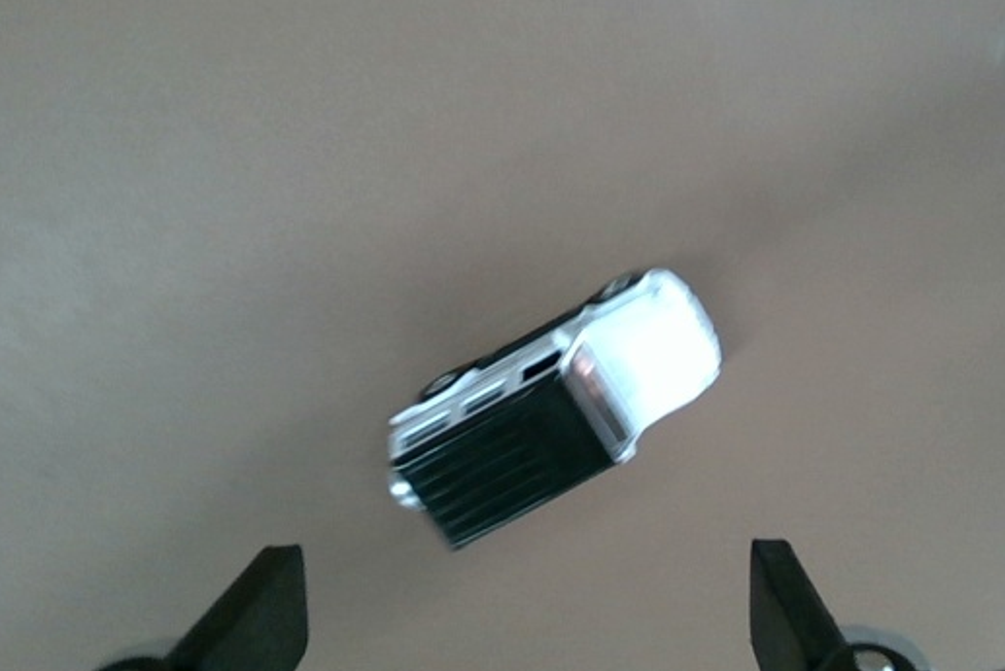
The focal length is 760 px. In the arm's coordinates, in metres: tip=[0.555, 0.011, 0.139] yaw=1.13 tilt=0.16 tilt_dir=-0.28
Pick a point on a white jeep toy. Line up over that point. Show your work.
White jeep toy: at (551, 405)
Going straight down, the gripper lands at: (541, 376)
Error right in the picture ≈ 0.004 m
Error up in the picture ≈ -0.010 m
Picture right, in the arm's axes = (cos(yaw), sin(yaw)) = (cos(1.13), sin(1.13)) = (0.427, 0.904)
Picture up, in the arm's axes = (-sin(yaw), cos(yaw)) = (-0.904, 0.427)
Move = error right × picture right + error up × picture up = 0.004 × (0.427, 0.904) + (-0.010) × (-0.904, 0.427) = (0.011, -0.001) m
Goal = tip + move = (0.555, 0.011) + (0.011, -0.001) = (0.566, 0.010) m
Distance to move = √(0.011² + (-0.001)²) = 0.011 m
Already lined up (within 0.02 m)? 0.011 < 0.02, so yes
